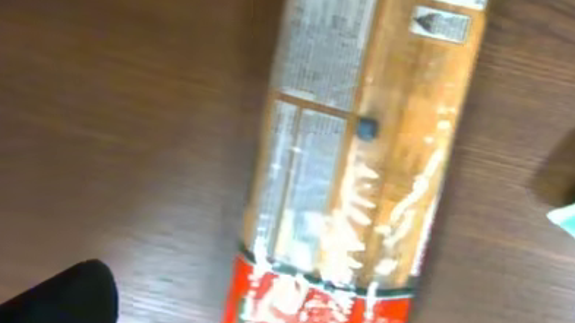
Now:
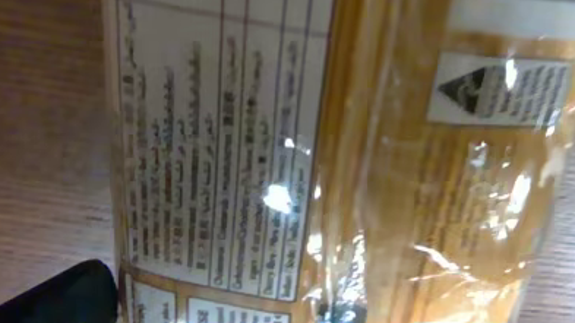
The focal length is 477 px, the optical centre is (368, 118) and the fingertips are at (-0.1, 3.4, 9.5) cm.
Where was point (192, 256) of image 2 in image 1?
[308, 87]
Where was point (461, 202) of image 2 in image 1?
[424, 72]
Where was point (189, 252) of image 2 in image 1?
[307, 85]
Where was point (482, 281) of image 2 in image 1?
[432, 114]
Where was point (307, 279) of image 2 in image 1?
[356, 101]
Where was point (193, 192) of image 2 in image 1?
[314, 58]
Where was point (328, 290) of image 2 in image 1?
[364, 107]
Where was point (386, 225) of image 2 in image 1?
[393, 78]
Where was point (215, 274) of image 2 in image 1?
[317, 96]
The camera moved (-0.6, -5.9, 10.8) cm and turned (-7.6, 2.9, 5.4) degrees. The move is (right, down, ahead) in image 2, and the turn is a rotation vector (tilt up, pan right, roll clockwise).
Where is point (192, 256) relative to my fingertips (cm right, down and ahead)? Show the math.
In image 1: (308, 87)
Lens distortion: small
Corrected for the turn = (308, 87) rotated by (7.6, -2.9, -5.4) degrees = (276, 29)
Shift in y = 29 - 256 = -227 px
Pixels from centre = 29 - 118 = -89 px
Depth = (focal length × move down - pixels from centre × move ahead) / shift = (477 × (-5.9) - (-89) × 10.8) / (-227) = (-2814.3 - (-961.2)) / (-227) = -1853.1 / (-227) = 8.2 cm
Right of the camera = (x - centre x) × depth / focal length = (192 - 368) × 8.2 / 477 = -3.0 cm
Down from the camera = (y - centre y) × depth / focal length = (256 - 118) × 8.2 / 477 = 2.4 cm
Offset = (right, down, depth) - fingertips = (-3.0, 2.4, 8.2) - (-0.1, 3.4, 9.5) = (-2.9, -1.0, -1.3) cm
Between the fingers? maybe
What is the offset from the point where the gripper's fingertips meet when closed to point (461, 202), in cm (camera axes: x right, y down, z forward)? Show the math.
In image 1: (424, 72)
Lens distortion: small
Corrected for the turn = (424, 72) rotated by (7.6, -2.9, -5.4) degrees = (393, 3)
Shift in y = 3 - 202 = -199 px
Pixels from centre = 3 - 118 = -115 px
Depth = (focal length × move down - pixels from centre × move ahead) / shift = (477 × (-5.9) - (-115) × 10.8) / (-199) = (-2814.3 - (-1242)) / (-199) = -1572.3 / (-199) = 7.9 cm
Right of the camera = (x - centre x) × depth / focal length = (461 - 368) × 7.9 / 477 = 1.5 cm
Down from the camera = (y - centre y) × depth / focal length = (202 - 118) × 7.9 / 477 = 1.4 cm
Offset = (right, down, depth) - fingertips = (1.5, 1.4, 7.9) - (-0.1, 3.4, 9.5) = (1.6, -2.0, -1.6) cm
Between the fingers? no
